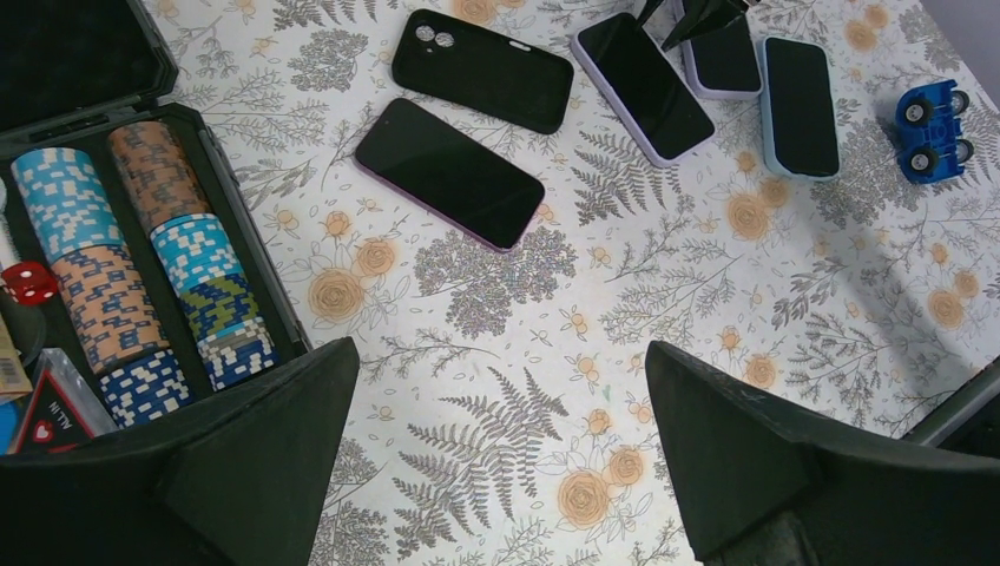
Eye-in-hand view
How long do you think the black phone case at x=487, y=73 is (cm)?

About 15.3 centimeters.

Could you estimate how far the black phone case at x=487, y=73 is from the camera (cm)?

About 43.7 centimeters.

How far is the purple phone at x=414, y=152 from me, looking through this camera (cm)?

About 40.3 centimeters.

How long is the purple phone at x=414, y=152 in actual size (cm)?

About 14.5 centimeters.

